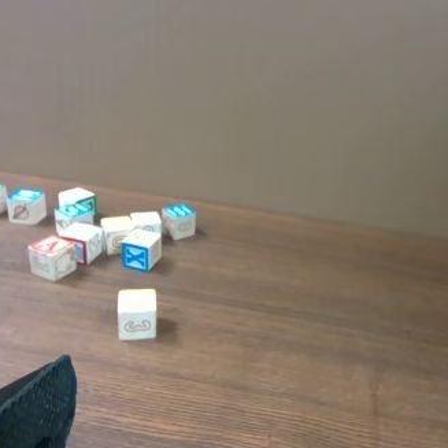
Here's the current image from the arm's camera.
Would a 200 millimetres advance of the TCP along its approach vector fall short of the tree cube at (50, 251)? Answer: Yes.
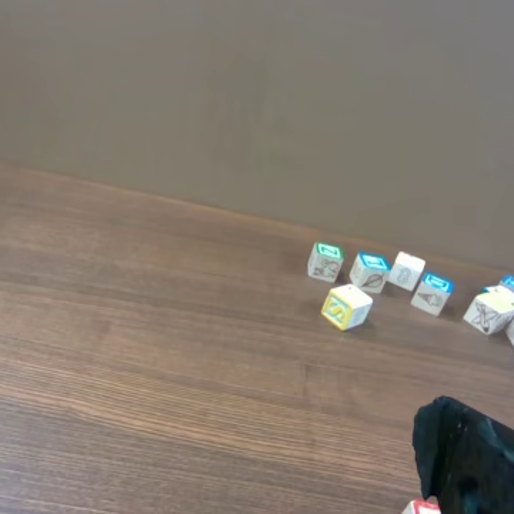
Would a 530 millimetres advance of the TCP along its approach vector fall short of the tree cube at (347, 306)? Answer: No.
